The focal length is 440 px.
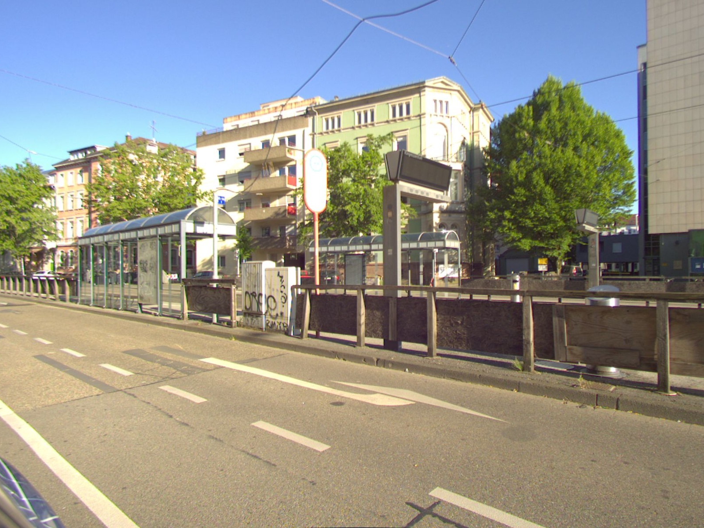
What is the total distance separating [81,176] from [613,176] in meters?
62.1

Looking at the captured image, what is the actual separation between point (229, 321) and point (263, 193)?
3305 cm

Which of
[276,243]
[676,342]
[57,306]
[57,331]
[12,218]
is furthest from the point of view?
[12,218]

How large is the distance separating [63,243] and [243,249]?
3674 cm

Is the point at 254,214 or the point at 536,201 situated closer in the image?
the point at 536,201

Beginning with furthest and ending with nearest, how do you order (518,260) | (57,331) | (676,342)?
(518,260), (57,331), (676,342)

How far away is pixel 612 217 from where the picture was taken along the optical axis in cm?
2854

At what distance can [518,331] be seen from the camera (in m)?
5.58

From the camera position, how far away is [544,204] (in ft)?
92.4

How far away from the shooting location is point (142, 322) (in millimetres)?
11987

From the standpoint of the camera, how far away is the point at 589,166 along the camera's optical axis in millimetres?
27950

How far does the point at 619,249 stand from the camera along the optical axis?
6334 centimetres

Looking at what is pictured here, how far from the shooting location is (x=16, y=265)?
5735cm

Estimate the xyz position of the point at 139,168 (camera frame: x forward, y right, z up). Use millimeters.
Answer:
(46099, -22020, 9650)

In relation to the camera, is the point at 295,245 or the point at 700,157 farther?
the point at 295,245

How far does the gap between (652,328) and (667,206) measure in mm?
34935

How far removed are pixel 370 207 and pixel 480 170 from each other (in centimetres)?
1563

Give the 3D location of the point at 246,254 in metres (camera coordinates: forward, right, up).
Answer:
(40.02, -9.56, 0.81)

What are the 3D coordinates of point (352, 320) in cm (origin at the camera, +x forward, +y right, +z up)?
(762, 1, -95)

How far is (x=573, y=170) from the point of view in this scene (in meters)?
27.6

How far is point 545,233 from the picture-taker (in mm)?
32174

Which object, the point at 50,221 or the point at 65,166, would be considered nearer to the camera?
the point at 50,221

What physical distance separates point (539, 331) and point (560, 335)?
27cm
